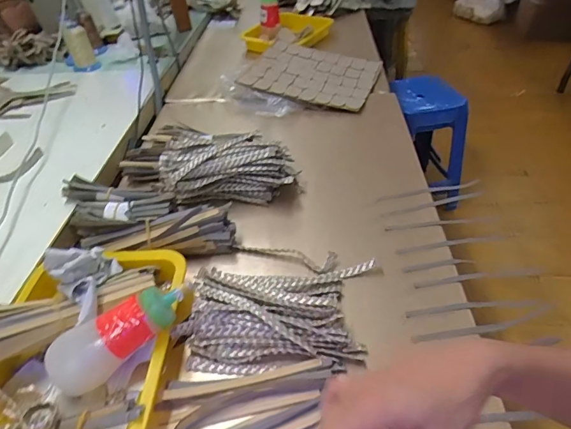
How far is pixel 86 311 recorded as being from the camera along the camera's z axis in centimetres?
45.7

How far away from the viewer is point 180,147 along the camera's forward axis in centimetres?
63.9

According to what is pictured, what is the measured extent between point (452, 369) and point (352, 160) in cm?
66.0

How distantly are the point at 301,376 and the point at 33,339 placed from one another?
0.281 meters

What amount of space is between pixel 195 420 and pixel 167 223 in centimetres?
26.5

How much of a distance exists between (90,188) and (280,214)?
0.292 meters

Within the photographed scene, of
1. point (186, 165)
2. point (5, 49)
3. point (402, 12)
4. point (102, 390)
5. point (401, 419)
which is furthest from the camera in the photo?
point (402, 12)

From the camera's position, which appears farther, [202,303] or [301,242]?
[301,242]

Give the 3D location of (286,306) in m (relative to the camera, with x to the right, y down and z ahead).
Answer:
(0.001, 0.105, 0.486)

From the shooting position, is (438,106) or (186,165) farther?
(438,106)

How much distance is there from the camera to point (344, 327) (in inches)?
19.15

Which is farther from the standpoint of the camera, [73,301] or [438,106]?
[438,106]

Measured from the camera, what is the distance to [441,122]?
4.723 feet

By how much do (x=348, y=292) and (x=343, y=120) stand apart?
17.75 inches

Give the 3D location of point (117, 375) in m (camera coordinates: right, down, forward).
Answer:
(-0.183, 0.175, 0.464)

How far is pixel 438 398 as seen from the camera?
0.844ft

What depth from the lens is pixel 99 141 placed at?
787 millimetres

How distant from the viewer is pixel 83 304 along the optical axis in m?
0.459

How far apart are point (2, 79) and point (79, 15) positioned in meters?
0.251

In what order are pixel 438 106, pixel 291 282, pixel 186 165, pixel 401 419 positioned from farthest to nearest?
pixel 438 106 → pixel 186 165 → pixel 291 282 → pixel 401 419

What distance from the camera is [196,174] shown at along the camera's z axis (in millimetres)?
636

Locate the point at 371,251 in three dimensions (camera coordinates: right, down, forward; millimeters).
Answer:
(118, 50, 581)

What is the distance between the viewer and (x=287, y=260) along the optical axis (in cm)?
58.1
